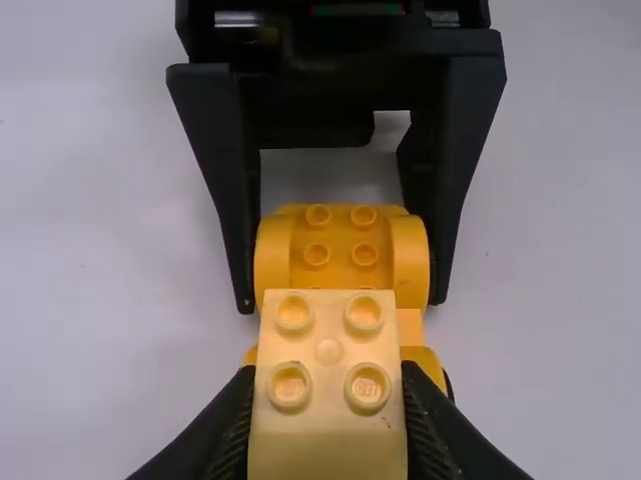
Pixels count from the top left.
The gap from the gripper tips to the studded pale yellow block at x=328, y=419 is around 13 mm.
